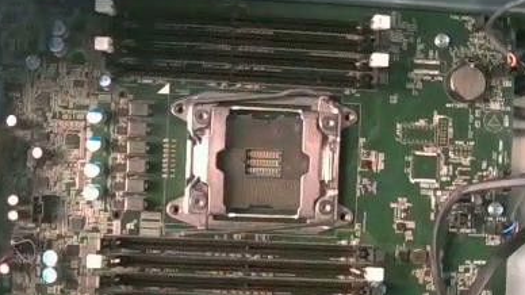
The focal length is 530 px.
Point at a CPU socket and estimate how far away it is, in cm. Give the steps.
Location: (261, 152)
Opposite edges: (187, 160), (338, 160)
Apparent size = 338 - 187 = 151 px
True size ~ 8.4 cm
Distance = focal length * true size / apparent size = 530 * 8.4 / 151 = 29.5 cm
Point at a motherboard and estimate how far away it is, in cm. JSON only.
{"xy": [229, 169], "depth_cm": 29.7}
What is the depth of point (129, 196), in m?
0.30
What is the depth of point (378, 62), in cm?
28.5
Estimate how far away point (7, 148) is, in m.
0.29
